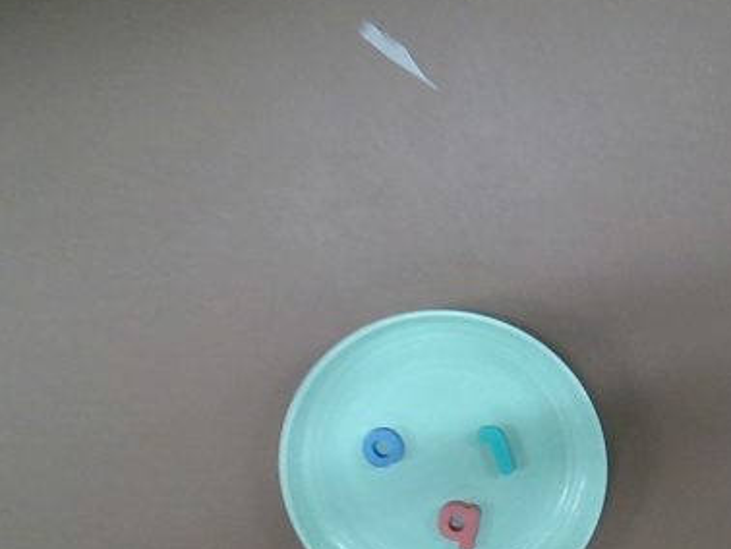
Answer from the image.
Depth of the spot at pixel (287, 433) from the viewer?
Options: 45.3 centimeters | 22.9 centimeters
45.3 centimeters
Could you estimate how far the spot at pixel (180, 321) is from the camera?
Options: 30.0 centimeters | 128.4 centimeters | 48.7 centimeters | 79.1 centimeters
48.7 centimeters
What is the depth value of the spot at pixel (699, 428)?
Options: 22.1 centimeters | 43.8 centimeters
43.8 centimeters
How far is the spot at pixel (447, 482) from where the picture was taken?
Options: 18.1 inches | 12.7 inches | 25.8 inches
18.1 inches
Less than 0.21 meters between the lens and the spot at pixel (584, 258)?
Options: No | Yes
No
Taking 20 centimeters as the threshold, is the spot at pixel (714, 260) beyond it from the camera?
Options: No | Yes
Yes
